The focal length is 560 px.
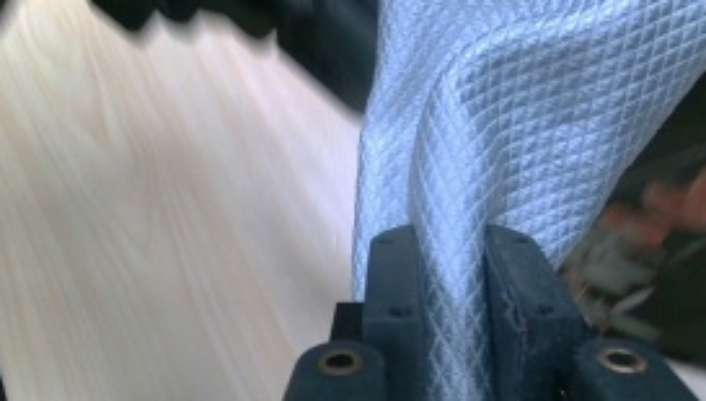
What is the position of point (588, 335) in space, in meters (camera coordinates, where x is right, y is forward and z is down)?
(0.030, 0.069, 0.017)

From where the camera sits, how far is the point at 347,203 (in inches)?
10.26

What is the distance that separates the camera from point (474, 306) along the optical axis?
85 millimetres

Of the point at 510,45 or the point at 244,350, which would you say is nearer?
the point at 510,45

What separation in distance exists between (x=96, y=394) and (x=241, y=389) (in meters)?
0.059

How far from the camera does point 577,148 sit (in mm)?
97

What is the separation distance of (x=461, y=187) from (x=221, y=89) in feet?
0.776

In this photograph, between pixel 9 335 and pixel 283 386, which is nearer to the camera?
pixel 283 386

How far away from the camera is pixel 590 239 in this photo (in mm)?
170

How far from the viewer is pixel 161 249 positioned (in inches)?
10.21

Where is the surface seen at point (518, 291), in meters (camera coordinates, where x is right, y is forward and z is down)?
(0.022, 0.074, 0.012)

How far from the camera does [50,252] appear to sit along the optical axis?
0.869 ft

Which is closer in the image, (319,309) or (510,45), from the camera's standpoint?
(510,45)

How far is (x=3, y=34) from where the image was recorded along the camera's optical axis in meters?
0.341

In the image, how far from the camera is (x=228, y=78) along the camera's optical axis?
1.006ft

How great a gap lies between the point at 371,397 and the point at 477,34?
66mm

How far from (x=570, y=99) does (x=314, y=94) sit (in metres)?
0.211

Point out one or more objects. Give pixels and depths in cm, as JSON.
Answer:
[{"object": "pale blue cloth", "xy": [526, 125], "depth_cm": 9.6}]
